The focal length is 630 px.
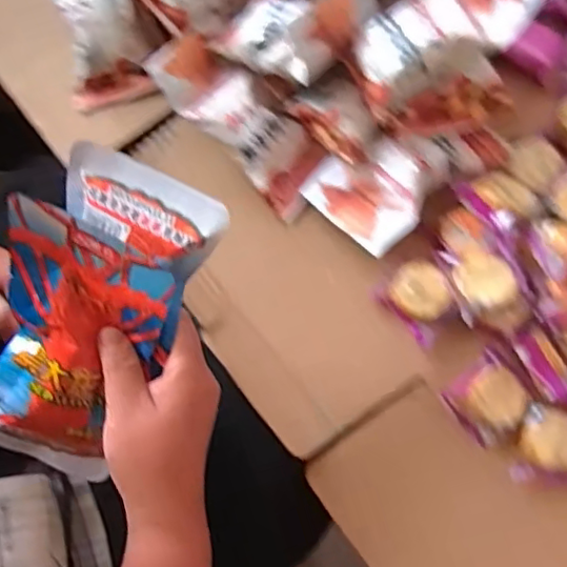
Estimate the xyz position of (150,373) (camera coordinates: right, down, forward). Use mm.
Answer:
(-82, 57, 380)

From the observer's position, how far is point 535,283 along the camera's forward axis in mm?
455

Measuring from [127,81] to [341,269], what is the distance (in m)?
0.226

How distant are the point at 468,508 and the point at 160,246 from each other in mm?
350

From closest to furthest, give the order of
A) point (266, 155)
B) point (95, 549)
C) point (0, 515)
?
point (0, 515)
point (95, 549)
point (266, 155)

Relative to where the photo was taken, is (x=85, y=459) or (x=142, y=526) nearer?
(x=142, y=526)

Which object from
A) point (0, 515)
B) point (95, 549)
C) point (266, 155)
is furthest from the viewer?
point (266, 155)

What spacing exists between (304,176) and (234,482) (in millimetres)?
268

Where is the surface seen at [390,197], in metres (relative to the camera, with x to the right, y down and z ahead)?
(0.077, -0.061, 0.477)

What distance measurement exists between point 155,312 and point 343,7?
0.853 feet

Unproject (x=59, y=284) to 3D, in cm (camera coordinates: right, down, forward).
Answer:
(-13.3, 0.2, 36.6)

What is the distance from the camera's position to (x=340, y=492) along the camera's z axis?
44.4cm

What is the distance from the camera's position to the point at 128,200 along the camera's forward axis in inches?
14.02

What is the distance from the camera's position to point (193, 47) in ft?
1.566

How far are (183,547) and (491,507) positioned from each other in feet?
0.934

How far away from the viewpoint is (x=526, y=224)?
46.5 cm

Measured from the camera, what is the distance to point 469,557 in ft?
1.649

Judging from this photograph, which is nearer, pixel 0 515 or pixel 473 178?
pixel 0 515

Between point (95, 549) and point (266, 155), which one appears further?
point (266, 155)

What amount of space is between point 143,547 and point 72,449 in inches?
3.81

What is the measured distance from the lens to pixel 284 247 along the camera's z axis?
0.508 metres

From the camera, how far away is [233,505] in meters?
0.540

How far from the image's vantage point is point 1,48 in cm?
54.0
